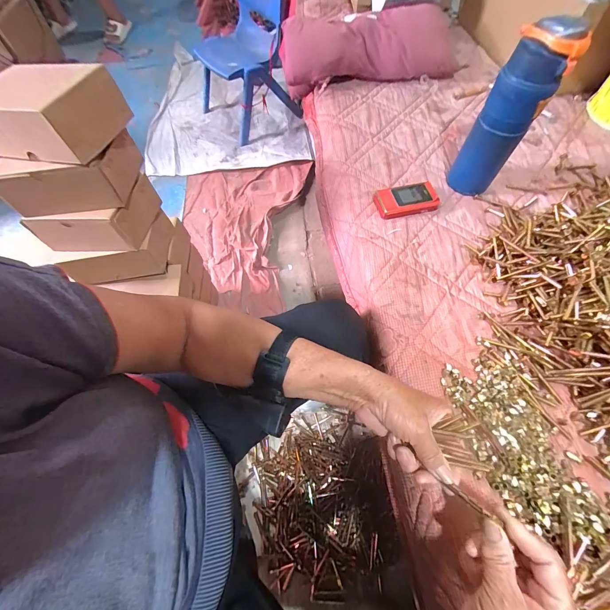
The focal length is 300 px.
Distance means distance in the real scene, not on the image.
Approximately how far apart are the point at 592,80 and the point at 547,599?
3.023 ft

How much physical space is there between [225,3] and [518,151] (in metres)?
1.79

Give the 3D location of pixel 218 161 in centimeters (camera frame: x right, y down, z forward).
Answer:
(-34.4, -57.0, 117.3)

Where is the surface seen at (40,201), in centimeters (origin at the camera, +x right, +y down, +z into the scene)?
(-41.3, -16.1, 46.2)

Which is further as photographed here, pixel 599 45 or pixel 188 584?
pixel 599 45

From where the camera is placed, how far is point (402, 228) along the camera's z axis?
49.2cm

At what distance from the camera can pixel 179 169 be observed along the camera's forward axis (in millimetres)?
1167

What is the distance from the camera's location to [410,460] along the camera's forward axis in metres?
0.30

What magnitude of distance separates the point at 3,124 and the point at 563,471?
812mm

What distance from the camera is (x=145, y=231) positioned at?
1.762ft

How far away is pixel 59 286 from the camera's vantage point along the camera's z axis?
23.1cm

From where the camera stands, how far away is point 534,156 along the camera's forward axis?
575mm

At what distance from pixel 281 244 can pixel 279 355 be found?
0.77 metres

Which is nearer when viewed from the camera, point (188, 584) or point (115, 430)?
point (115, 430)

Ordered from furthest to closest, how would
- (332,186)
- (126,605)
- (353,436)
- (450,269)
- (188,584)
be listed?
(353,436) → (332,186) → (450,269) → (188,584) → (126,605)

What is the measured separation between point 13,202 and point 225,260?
58.0cm

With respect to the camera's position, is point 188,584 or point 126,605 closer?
point 126,605

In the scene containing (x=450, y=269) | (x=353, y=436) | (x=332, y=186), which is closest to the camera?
(x=450, y=269)

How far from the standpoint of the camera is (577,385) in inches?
14.76

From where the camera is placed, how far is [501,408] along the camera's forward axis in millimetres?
356

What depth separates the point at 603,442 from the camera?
0.35 meters

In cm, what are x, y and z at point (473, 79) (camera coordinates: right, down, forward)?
(39.5, -53.1, 69.4)
